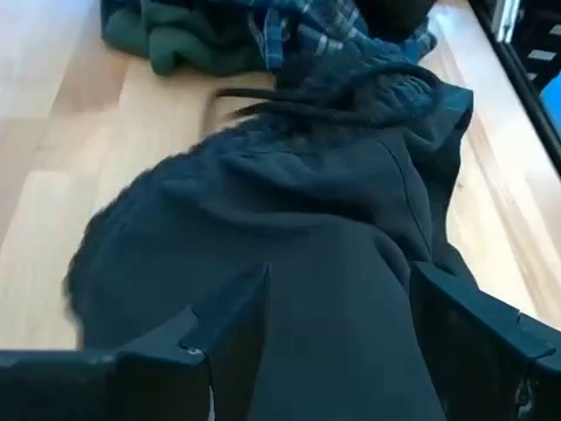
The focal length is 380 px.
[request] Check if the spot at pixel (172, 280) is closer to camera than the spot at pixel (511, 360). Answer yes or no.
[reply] no
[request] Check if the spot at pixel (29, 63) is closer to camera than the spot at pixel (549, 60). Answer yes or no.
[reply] yes
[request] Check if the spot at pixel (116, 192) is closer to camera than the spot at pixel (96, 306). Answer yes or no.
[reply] no
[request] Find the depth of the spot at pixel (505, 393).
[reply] Maybe 2.4 inches.
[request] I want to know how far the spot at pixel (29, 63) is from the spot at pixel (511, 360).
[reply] I'd say 15.4 inches.
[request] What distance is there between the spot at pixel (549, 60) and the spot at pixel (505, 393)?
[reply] My estimate is 30.2 inches.
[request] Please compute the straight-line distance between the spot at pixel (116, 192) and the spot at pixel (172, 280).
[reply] It comes to 4.0 inches.
